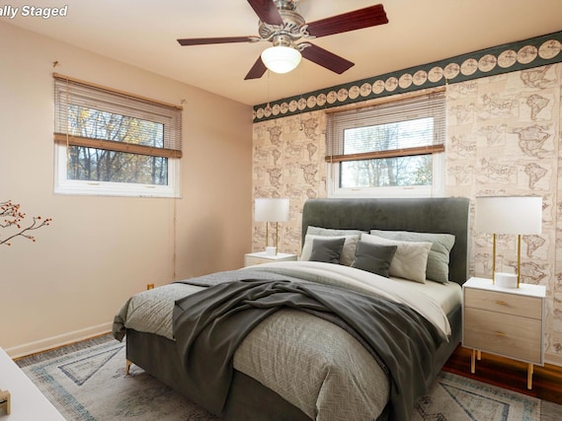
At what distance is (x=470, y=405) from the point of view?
2139 mm

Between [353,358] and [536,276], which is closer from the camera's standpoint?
[353,358]

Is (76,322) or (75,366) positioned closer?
(75,366)

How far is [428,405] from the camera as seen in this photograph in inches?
83.5

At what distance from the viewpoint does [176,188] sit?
383cm

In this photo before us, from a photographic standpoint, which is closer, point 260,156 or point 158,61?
point 158,61

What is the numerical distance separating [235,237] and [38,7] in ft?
10.0

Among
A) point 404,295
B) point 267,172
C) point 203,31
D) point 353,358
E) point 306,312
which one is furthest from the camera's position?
point 267,172

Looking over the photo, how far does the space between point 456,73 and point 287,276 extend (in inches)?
97.8

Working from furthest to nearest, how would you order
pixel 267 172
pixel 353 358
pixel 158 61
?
pixel 267 172 > pixel 158 61 > pixel 353 358

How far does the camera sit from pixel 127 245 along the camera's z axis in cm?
338

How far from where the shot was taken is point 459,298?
2778 millimetres

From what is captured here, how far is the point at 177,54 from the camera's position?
313 centimetres

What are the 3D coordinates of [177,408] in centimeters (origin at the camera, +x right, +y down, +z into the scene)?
(-63, 120, 202)

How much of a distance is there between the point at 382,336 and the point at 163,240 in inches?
107

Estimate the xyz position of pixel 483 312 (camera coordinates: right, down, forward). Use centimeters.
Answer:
(148, 74, 253)

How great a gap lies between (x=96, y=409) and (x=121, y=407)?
0.14 meters

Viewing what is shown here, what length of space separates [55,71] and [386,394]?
11.2 ft

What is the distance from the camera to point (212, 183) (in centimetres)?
423

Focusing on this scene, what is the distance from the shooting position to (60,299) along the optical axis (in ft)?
9.56

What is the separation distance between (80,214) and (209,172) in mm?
1582

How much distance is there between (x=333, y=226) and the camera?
3.80 metres

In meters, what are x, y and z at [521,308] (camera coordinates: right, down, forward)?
(1.66, 0.68, 2.41)
